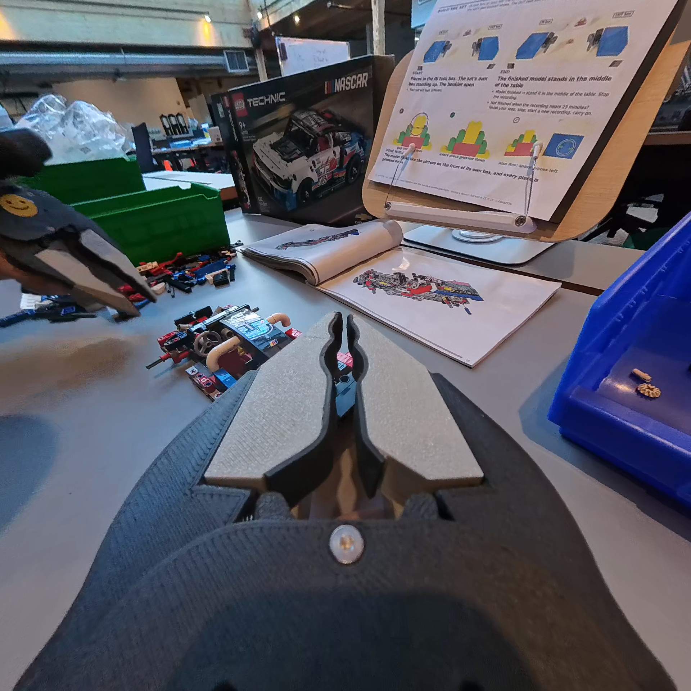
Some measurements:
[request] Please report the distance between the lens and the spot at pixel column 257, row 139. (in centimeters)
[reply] About 66.9 cm from the camera.
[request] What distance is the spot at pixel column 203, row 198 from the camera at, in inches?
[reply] 21.4 in.
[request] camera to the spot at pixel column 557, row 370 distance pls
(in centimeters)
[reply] The spot at pixel column 557, row 370 sits about 25.3 cm away.
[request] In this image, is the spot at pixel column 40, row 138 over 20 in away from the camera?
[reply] no
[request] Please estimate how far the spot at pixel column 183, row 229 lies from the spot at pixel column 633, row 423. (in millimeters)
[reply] 660 mm or so.
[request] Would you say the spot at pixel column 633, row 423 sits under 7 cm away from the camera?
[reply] no
